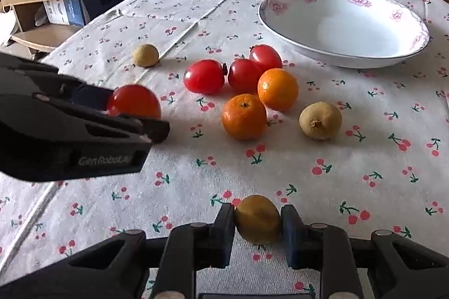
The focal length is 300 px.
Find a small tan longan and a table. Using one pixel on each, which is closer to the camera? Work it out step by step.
Small tan longan: pixel (257, 218), depth ≈ 13.2 cm
Table: pixel (433, 185), depth ≈ 18.0 cm
Comparison: 13.2 < 18.0
Closer: small tan longan
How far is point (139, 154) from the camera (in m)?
0.14
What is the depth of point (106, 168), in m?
0.12
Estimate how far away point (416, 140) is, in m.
0.21
